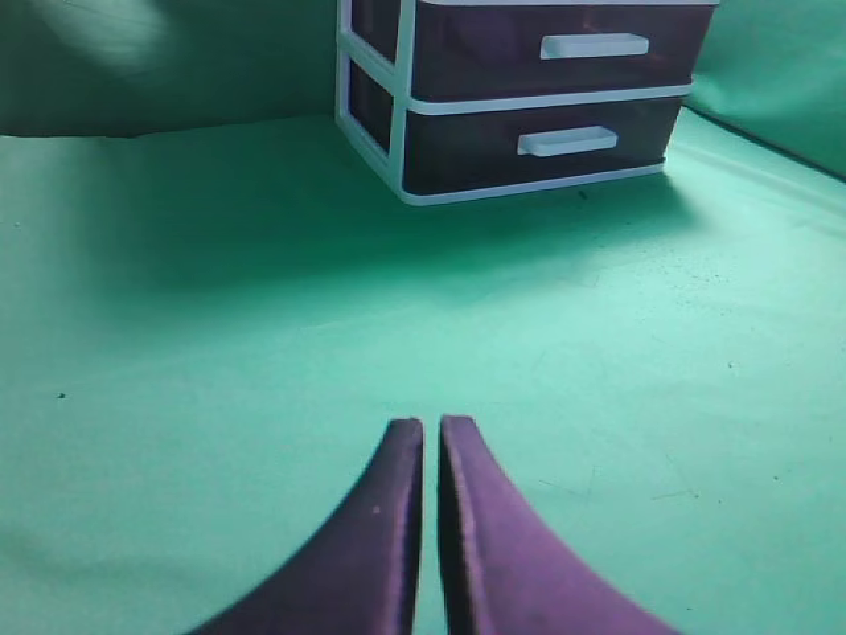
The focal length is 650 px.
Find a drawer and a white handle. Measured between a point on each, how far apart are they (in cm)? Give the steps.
Drawer: pixel (456, 152), depth ≈ 61.9 cm
White handle: pixel (603, 45), depth ≈ 61.0 cm
Difference across the image ≈ 16.7 cm
Depth difference = 61.9 - 61.0 = 0.9 cm
Straight-line distance = √(difference across the image² + depth difference²) = √(16.7² + 0.9²) = 16.7 cm
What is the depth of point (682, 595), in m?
0.324
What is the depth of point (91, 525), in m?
0.315
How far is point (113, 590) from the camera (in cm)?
29.0
